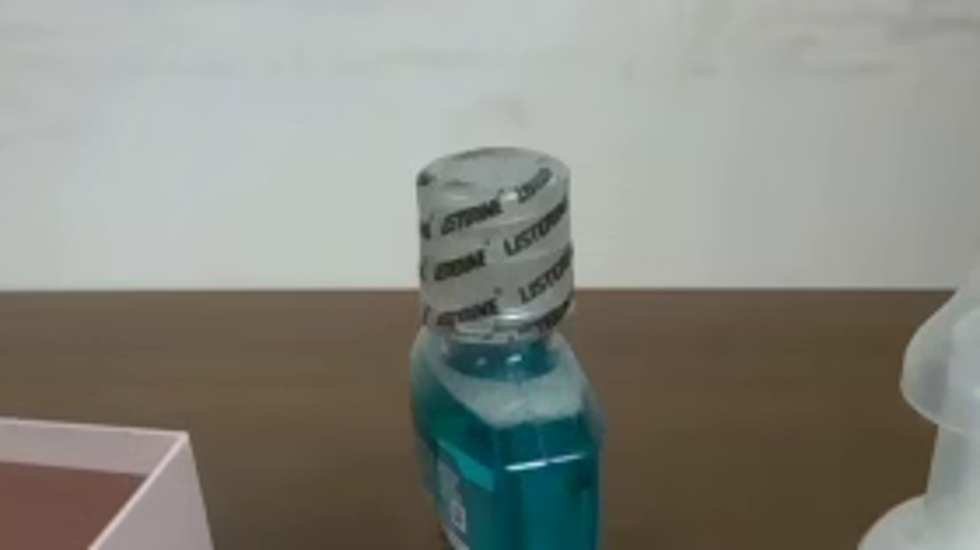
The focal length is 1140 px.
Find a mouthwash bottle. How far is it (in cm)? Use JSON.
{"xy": [509, 422], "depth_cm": 22.7}
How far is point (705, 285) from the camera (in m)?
0.618
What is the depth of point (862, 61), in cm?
54.5
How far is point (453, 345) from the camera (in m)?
0.237
